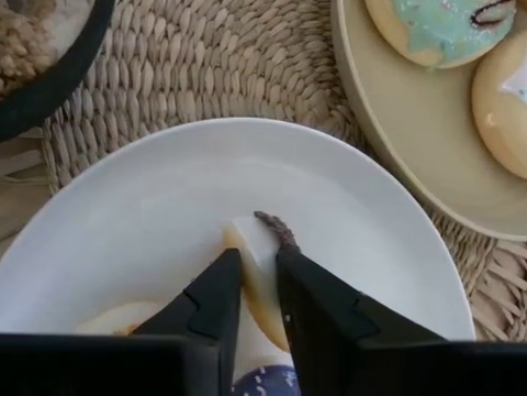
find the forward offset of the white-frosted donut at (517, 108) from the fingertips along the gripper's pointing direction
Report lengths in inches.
3.3

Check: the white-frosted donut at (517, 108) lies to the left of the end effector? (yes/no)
no

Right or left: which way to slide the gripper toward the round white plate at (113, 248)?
left

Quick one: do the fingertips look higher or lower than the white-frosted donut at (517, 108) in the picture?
lower

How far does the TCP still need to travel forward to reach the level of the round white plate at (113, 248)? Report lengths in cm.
1.8

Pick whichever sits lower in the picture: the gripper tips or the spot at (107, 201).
the gripper tips

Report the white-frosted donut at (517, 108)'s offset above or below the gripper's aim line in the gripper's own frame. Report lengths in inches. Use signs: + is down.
-1.5

